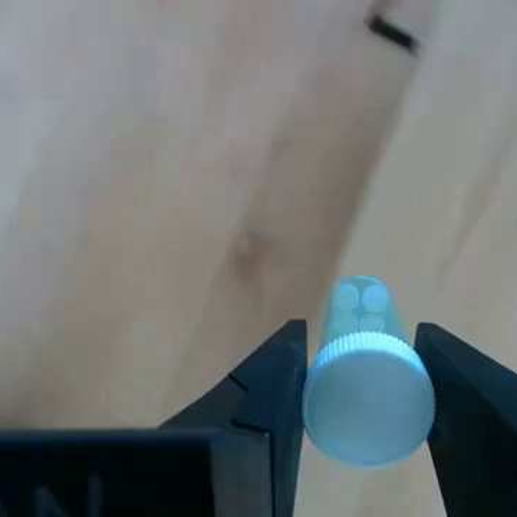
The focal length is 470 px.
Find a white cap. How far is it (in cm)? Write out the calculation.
Position in the image: (369, 395)
Endpoints: (369, 332), (369, 466)
Apparent size = 466 - 332 = 134 px
Actual size ≈ 2.6 cm
Distance = focal length * actual size / apparent size = 470 * 2.6 / 134 = 9.1 cm
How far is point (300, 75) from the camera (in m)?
0.345
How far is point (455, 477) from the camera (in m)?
0.079
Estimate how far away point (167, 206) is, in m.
0.328
